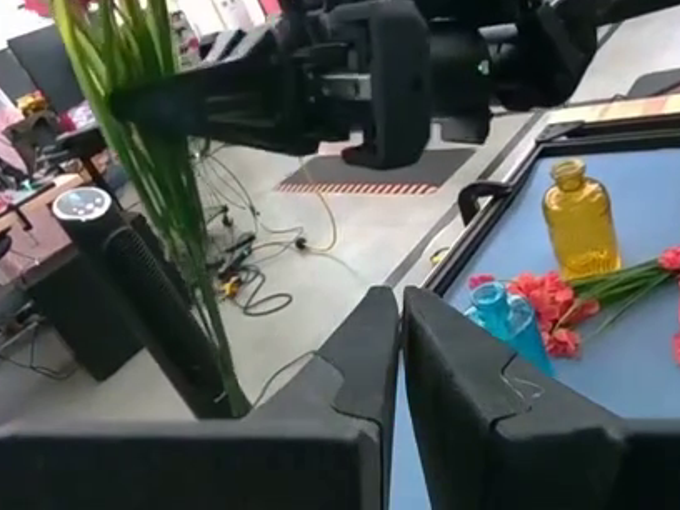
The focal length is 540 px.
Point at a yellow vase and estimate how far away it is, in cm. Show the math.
Pixel: (575, 204)
Edges: (547, 224), (611, 211)
Apparent span = sqrt((611 - 547)^2 + (224 - 211)^2) = 65 px
True span ≈ 6.1 cm
Distance = focal length * true span / apparent span = 540 * 6.1 / 65 = 50.7 cm
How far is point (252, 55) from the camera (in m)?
0.23
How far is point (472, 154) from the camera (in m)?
3.08
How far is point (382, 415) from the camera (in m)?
0.06
